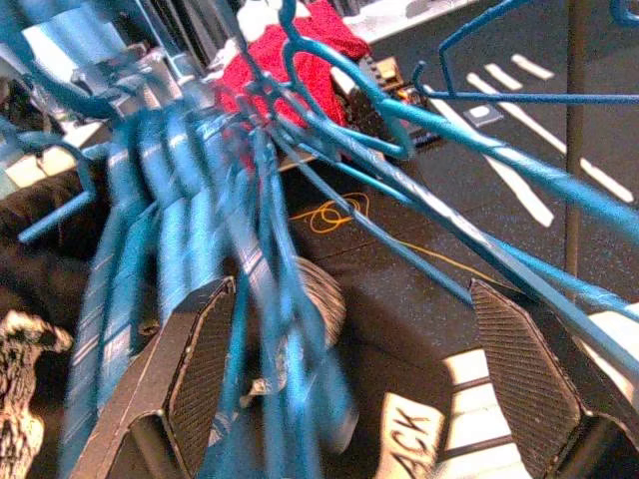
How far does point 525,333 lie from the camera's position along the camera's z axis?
8.4cm

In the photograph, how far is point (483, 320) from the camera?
0.105 metres

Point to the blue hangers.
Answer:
(191, 250)

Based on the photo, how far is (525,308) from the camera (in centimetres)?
8.9

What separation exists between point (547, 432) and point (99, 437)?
0.081 meters

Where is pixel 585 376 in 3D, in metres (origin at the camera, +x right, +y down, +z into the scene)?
(0.045, 0.024, 0.070)

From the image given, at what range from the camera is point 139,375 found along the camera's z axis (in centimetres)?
7.6

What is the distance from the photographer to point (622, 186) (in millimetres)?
929

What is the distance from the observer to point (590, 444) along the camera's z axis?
6.9 centimetres

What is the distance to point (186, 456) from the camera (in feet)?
0.234

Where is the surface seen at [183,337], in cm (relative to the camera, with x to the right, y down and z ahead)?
(-2.8, 2.1, 8.3)

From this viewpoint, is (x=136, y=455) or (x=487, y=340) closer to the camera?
(x=136, y=455)

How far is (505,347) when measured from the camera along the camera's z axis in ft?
0.303

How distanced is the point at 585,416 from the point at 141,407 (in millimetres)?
74

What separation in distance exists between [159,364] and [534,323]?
0.248 ft
